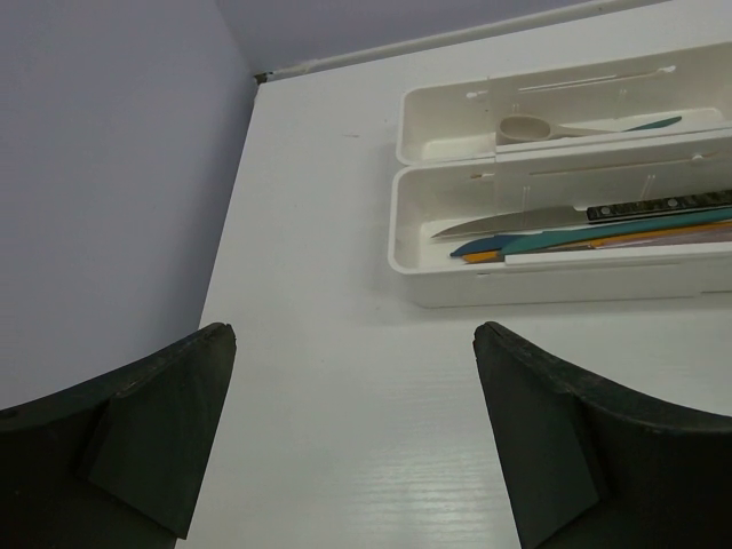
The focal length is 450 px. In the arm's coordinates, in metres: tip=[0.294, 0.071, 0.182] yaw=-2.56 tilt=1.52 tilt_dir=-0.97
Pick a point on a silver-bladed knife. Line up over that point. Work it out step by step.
Silver-bladed knife: pixel (563, 216)
Spot straight below the gripper: (428, 464)
Error right in the picture ~ 0.124 m
Error up in the picture ~ 0.176 m
Picture right, in the arm's axes = (cos(yaw), sin(yaw)) = (cos(-2.56), sin(-2.56)) = (-0.836, -0.549)
Picture up, in the arm's axes = (-sin(yaw), cos(yaw)) = (0.549, -0.836)
Move = error right * picture right + error up * picture up = 0.124 * (-0.836, -0.549) + 0.176 * (0.549, -0.836) = (-0.007, -0.215) m
Goal = tip + move = (0.294, 0.071) + (-0.007, -0.215) = (0.287, -0.144) m
Length of the move = sqrt((-0.007)**2 + (-0.215)**2) = 0.215 m
Already lined up (within 0.02 m)? 0.215 >= 0.02, so no
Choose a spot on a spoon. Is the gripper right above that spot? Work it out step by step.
Spoon: pixel (517, 128)
Spot straight below the gripper: (428, 464)
Error right in the picture ~ 0.106 m
Error up in the picture ~ 0.267 m
Picture right, in the arm's axes = (cos(yaw), sin(yaw)) = (cos(-2.56), sin(-2.56)) = (-0.836, -0.549)
Picture up, in the arm's axes = (-sin(yaw), cos(yaw)) = (0.549, -0.836)
Move = error right * picture right + error up * picture up = 0.106 * (-0.836, -0.549) + 0.267 * (0.549, -0.836) = (0.058, -0.281) m
Goal = tip + move = (0.294, 0.071) + (0.058, -0.281) = (0.352, -0.210) m
Length of the move = sqrt(0.058**2 + (-0.281)**2) = 0.287 m
Lined up (within 0.02 m)? 0.287 >= 0.02, so no
